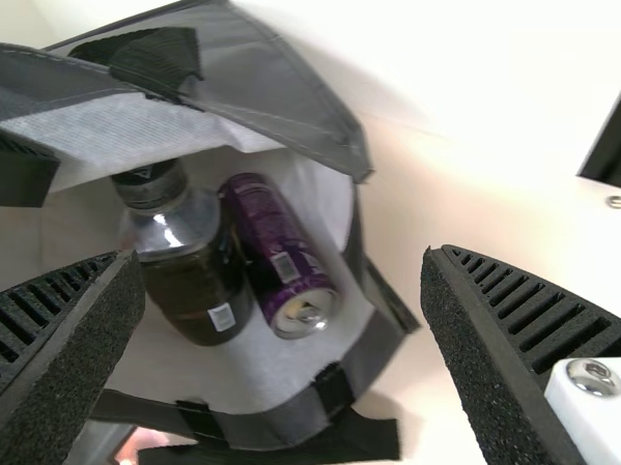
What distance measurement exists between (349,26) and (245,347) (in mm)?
312

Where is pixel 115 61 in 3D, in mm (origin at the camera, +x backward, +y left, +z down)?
(-171, 82, -72)

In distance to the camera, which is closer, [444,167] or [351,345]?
[351,345]

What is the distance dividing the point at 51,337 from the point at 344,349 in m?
0.239

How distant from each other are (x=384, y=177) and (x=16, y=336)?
1.207 feet

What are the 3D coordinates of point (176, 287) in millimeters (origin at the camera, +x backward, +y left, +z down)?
(-271, 89, 37)

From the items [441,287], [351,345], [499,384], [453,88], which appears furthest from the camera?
[453,88]

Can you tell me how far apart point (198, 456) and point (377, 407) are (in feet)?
0.429

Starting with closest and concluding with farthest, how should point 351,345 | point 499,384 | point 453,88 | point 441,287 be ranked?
point 499,384 < point 441,287 < point 351,345 < point 453,88

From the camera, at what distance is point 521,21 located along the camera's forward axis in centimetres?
30.3

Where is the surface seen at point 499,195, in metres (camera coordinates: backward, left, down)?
(-0.379, -0.176, -0.035)

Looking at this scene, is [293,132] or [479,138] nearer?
[293,132]

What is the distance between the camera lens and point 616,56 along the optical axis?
0.287 meters

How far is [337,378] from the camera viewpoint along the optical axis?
29.0 cm

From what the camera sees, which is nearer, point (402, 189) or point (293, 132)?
point (293, 132)

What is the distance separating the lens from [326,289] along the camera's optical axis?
285 millimetres

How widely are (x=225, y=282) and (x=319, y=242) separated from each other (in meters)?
0.087

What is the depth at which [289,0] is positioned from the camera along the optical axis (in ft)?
1.329

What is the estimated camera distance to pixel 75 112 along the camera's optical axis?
17.1cm

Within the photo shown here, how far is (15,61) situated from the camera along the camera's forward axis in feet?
0.514

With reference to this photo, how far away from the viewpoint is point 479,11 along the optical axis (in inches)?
12.40

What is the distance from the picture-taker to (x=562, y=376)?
0.061m

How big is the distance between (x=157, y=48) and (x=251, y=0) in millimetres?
291
